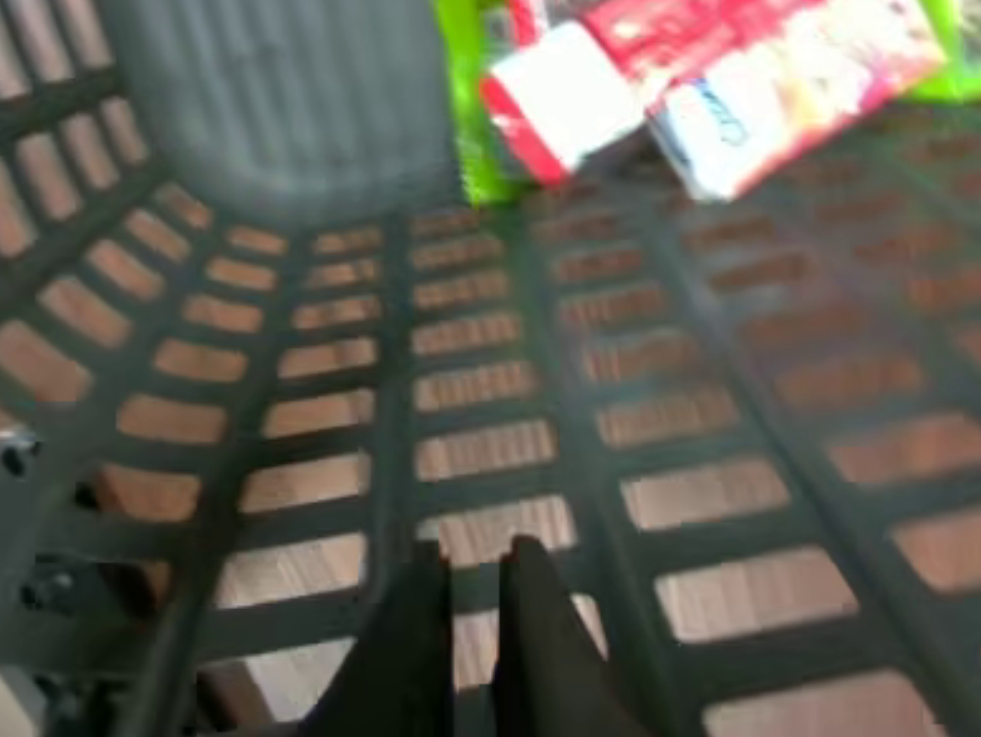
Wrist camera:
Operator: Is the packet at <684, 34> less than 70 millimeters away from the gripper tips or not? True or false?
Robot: false
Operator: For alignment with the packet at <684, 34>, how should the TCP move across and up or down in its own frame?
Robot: 50 millimeters to the right and 41 millimeters up
